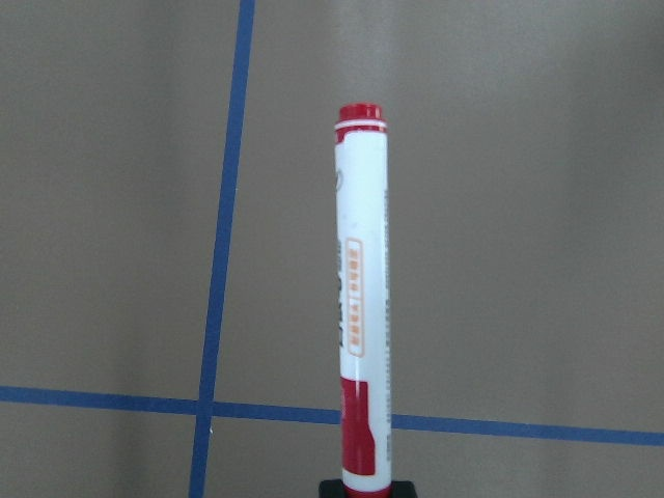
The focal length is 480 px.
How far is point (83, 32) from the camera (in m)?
0.312
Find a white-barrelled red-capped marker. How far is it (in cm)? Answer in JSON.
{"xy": [360, 150], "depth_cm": 12.5}
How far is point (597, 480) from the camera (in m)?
0.356
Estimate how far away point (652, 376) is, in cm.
35.8
